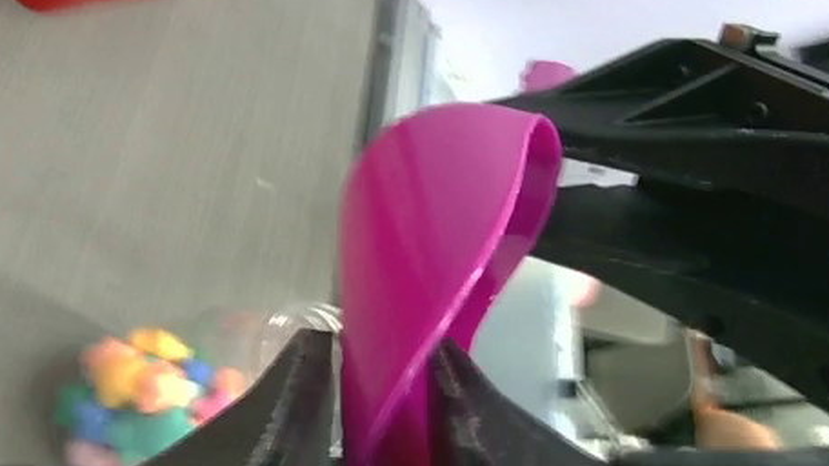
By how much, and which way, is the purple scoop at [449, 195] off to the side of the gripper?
1.5 centimetres to the right
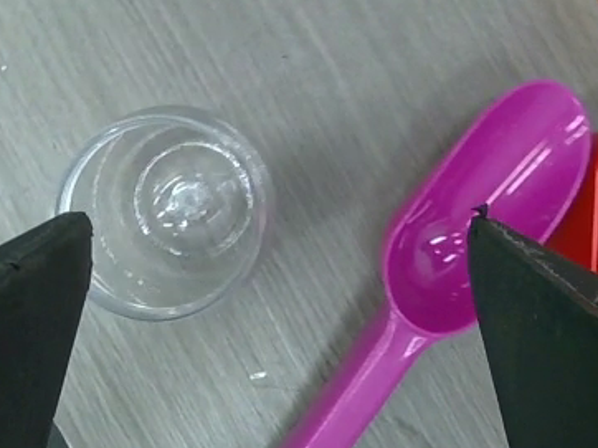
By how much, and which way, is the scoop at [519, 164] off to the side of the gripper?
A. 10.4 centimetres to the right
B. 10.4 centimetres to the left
A
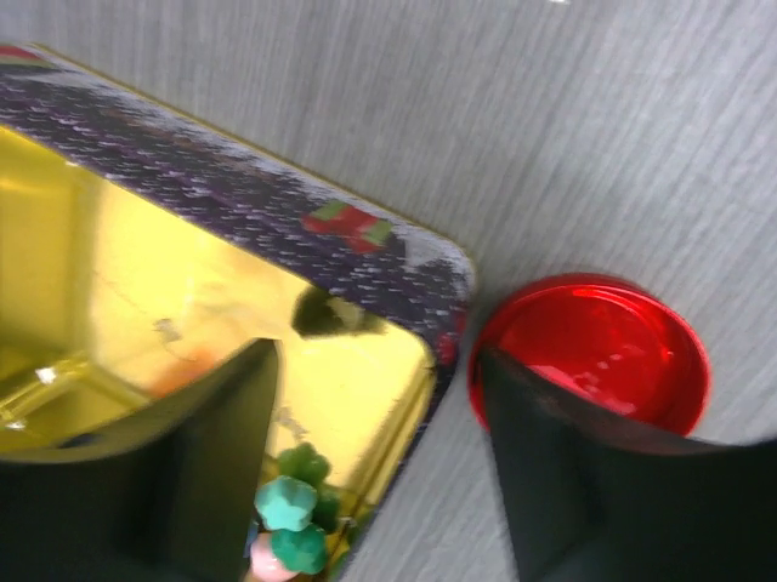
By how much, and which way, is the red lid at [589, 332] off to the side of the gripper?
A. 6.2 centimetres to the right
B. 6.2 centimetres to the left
A
